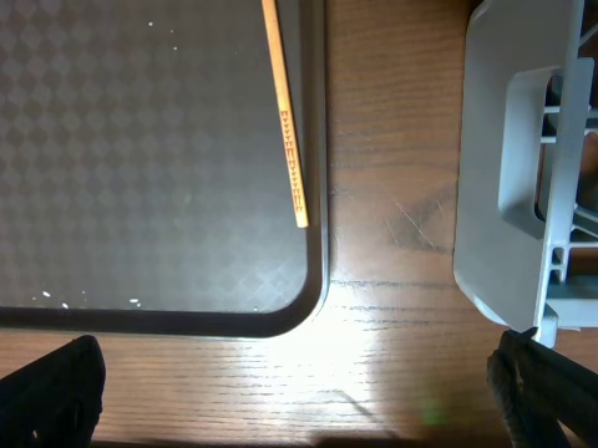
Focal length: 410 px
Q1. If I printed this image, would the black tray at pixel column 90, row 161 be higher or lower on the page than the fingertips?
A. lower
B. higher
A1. B

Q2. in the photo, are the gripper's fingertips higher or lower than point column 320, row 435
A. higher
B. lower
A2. A

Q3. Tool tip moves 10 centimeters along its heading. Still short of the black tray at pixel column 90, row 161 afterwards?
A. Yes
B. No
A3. A

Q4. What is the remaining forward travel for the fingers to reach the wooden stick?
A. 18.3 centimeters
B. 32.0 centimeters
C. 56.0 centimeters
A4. A

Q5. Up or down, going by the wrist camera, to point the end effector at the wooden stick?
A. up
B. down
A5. A

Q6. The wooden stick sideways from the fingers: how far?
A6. Left 0.6 centimeters.

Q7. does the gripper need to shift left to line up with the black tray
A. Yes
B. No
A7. A

